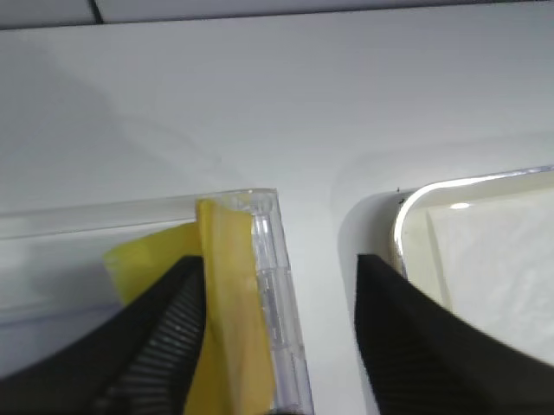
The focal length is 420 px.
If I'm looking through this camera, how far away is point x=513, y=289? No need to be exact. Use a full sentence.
The z-distance from the camera to point x=513, y=289 is 236 millimetres.
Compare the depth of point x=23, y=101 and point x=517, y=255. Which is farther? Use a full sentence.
Comparing point x=23, y=101 with point x=517, y=255, the object at greater depth is point x=517, y=255.
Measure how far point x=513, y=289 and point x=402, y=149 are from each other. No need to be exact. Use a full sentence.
The Euclidean distance from point x=513, y=289 to point x=402, y=149 measures 99 millimetres.
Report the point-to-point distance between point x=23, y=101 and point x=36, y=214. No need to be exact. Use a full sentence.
As the crow flies, point x=23, y=101 to point x=36, y=214 is 56 millimetres.
